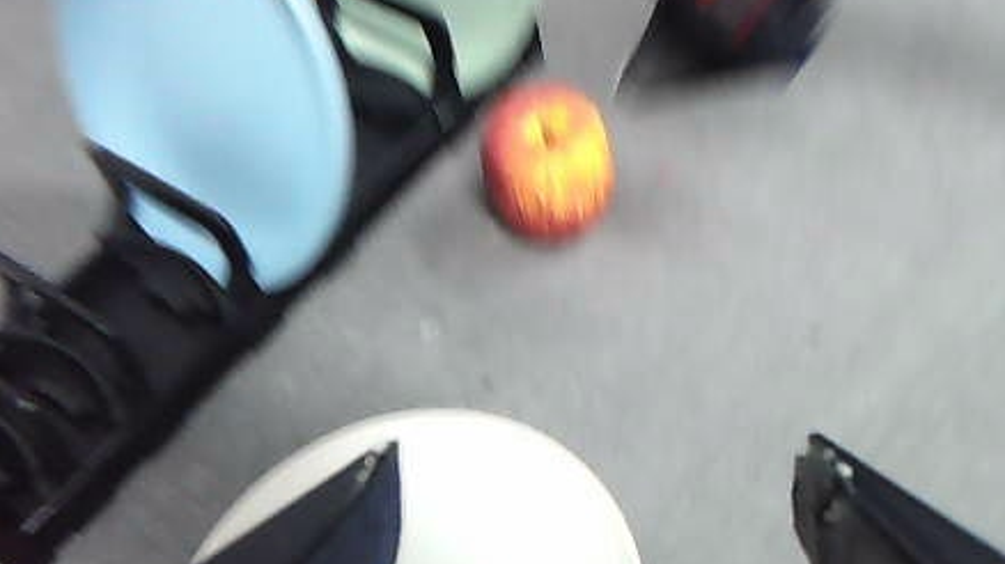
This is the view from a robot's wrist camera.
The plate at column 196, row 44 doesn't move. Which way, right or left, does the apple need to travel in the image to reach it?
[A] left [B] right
[A]
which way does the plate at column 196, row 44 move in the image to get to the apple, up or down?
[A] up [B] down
[B]
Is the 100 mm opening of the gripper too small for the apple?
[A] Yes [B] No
[B]
